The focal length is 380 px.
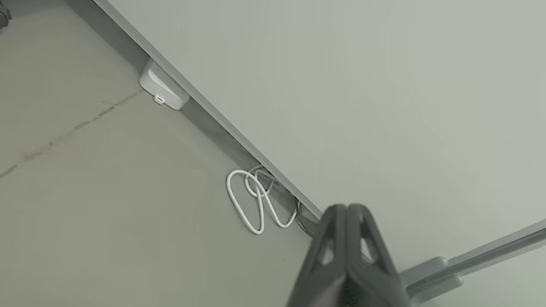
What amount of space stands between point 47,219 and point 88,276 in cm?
9.2

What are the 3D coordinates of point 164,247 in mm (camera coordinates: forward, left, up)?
(643, 171, -153)

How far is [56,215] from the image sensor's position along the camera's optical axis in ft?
1.848

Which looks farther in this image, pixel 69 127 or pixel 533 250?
pixel 533 250

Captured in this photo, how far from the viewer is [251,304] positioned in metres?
0.691

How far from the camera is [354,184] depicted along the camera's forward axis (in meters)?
0.802

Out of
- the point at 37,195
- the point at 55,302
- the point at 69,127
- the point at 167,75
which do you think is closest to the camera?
the point at 55,302

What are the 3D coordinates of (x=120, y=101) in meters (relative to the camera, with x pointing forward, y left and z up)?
(0.753, 0.266, 0.092)

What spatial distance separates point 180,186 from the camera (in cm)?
73.8

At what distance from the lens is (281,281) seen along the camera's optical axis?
77.4 centimetres

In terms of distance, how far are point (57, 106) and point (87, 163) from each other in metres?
0.103

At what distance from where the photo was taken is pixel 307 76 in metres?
0.709

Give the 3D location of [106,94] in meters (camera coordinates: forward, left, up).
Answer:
(0.742, 0.284, 0.102)

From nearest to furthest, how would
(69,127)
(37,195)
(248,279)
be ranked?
(37,195) < (69,127) < (248,279)

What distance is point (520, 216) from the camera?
2.369 ft

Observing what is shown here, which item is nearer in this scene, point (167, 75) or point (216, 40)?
point (216, 40)

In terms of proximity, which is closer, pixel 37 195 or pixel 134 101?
pixel 37 195

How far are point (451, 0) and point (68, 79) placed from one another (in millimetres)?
637

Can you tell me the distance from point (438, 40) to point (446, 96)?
10.3 centimetres

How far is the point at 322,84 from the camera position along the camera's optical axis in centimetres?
70.8

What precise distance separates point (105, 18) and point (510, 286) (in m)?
1.106

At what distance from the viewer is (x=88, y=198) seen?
60.7cm

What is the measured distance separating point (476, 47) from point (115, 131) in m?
0.632
